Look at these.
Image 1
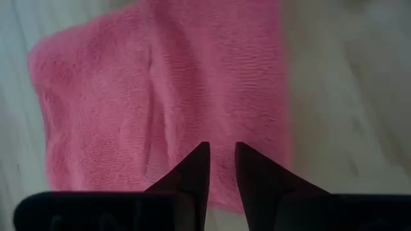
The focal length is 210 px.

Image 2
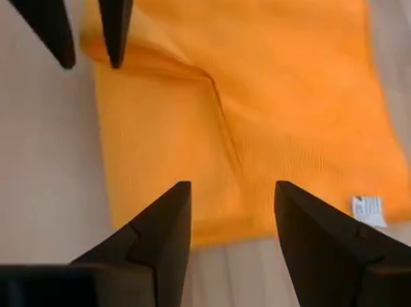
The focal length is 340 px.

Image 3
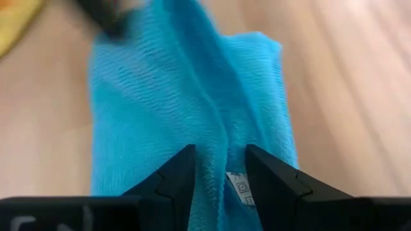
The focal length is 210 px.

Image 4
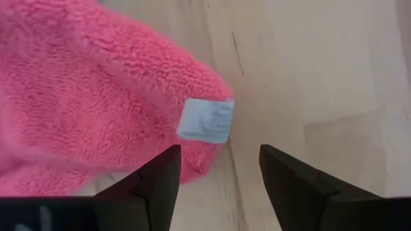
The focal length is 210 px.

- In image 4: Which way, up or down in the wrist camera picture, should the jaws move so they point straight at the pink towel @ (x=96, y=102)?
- up
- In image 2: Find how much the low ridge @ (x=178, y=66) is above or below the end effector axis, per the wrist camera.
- up 1.9 cm
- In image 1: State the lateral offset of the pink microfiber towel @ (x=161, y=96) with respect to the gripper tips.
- left 4.4 cm
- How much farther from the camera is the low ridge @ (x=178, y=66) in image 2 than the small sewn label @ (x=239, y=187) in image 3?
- 12.2 cm
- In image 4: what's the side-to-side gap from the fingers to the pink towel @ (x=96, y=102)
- left 6.7 cm
